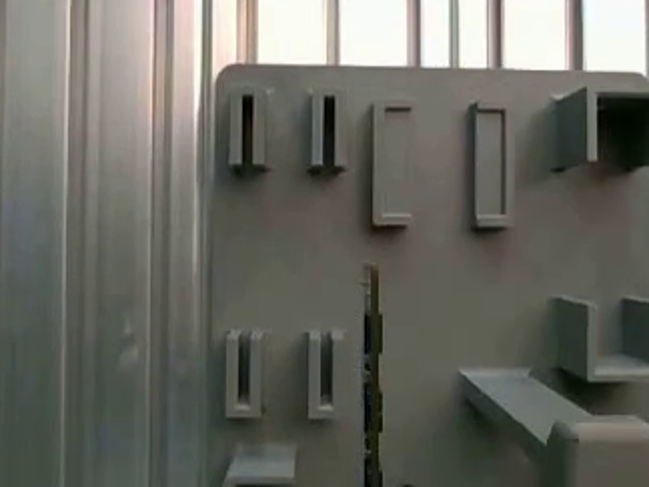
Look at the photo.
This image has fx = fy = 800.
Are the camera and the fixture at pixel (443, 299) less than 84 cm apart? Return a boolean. True
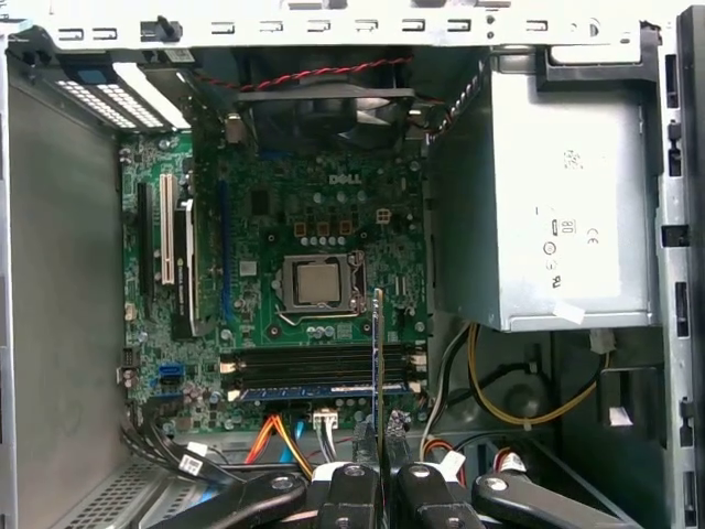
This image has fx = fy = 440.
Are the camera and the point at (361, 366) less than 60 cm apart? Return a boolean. True
